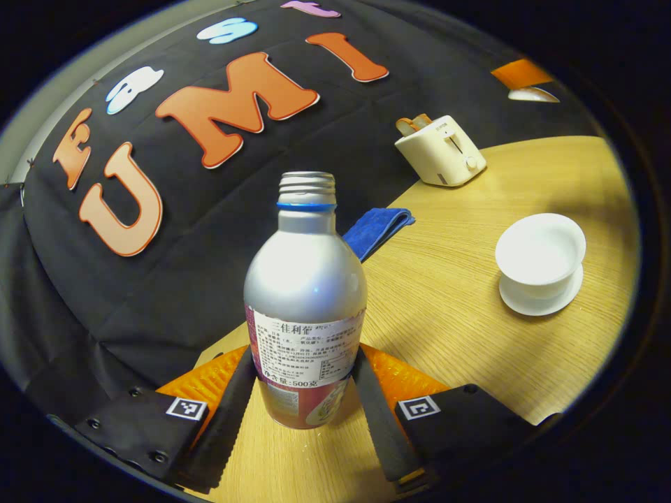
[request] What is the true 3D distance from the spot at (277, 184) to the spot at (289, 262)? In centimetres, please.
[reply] Estimated: 48.1 cm.
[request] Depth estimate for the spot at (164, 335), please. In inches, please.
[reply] That's 19.3 in.
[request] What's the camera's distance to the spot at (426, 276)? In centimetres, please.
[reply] Around 26.9 cm.
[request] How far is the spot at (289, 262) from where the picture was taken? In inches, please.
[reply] About 3.5 in.
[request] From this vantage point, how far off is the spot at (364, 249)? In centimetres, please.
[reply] 43.5 cm, roughly.
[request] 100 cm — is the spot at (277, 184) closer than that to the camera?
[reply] yes
